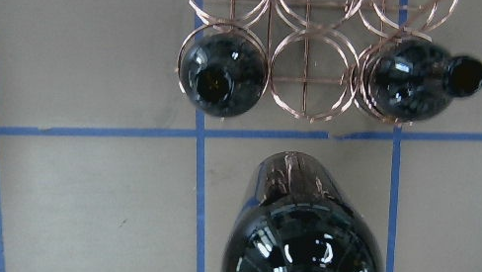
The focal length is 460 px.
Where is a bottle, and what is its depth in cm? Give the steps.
Position in the image: (416, 77)
Edges: (404, 42), (440, 111)
Size in the image = sqrt((440 - 404)^2 + (111 - 42)^2) = 78 px
Real size ≈ 6.7 cm
Depth = focal length * real size / size in the image = 460 * 6.7 / 78 = 39.5 cm
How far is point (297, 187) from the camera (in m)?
0.24
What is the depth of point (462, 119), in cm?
55.4
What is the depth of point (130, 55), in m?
0.53
